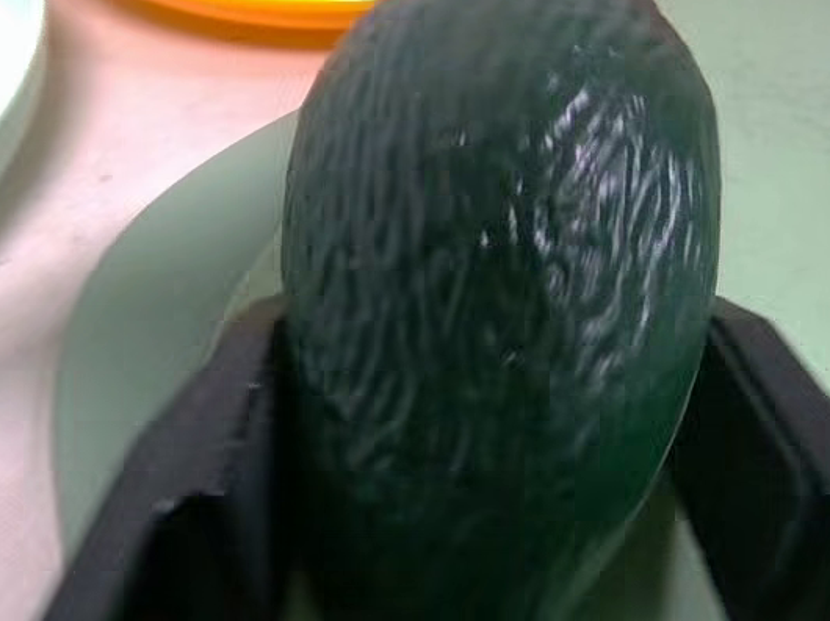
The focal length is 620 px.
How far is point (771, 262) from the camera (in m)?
0.118
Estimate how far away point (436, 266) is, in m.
0.061
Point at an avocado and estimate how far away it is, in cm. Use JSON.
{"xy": [503, 221], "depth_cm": 6.1}
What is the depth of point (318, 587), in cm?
7.1
